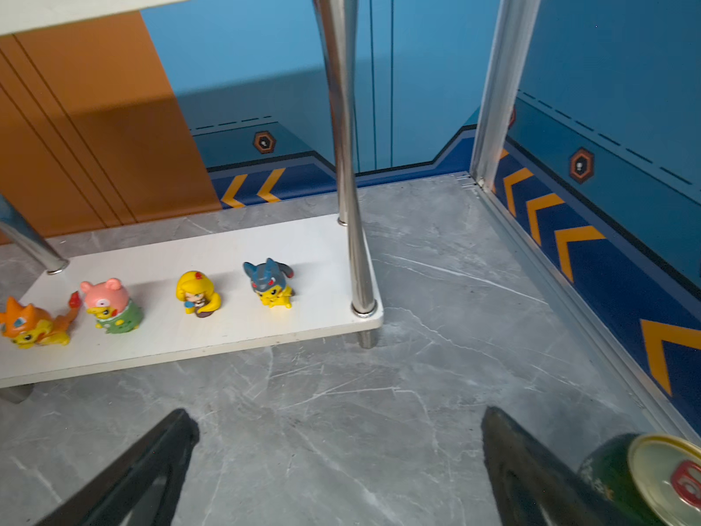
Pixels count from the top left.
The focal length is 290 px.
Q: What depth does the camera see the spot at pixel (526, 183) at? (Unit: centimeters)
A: approximately 55.2 cm
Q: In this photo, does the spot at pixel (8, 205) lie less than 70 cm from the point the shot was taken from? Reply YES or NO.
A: YES
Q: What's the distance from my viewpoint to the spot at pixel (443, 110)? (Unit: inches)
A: approximately 23.3 in
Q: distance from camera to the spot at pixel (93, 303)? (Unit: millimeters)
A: approximately 302 mm
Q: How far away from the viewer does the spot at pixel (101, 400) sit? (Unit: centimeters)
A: approximately 35.8 cm
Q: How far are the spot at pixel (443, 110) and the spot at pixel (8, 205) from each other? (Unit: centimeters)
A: approximately 71.6 cm
